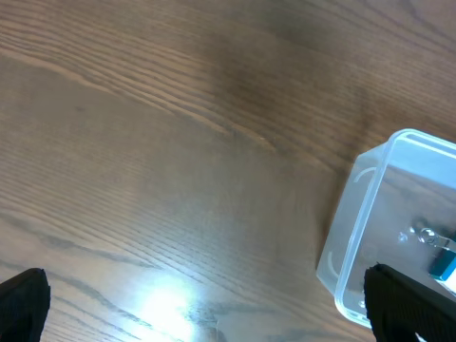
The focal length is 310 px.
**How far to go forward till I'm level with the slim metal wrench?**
About 0.23 m.

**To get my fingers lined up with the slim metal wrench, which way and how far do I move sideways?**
Right 0.26 m.

